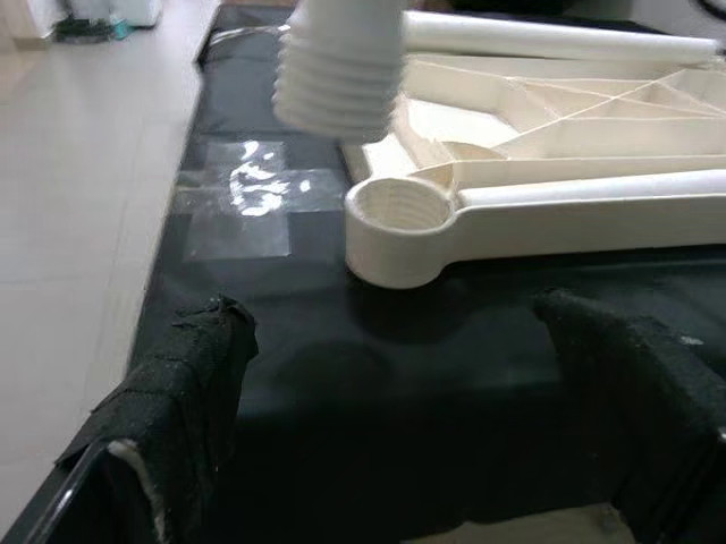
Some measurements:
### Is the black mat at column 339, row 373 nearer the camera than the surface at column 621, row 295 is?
yes

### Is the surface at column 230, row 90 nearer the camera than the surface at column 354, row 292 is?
no

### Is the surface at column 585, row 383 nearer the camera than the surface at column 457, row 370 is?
yes

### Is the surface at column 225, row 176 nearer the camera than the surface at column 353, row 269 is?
no

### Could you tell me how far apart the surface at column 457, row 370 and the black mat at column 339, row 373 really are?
2.1 inches

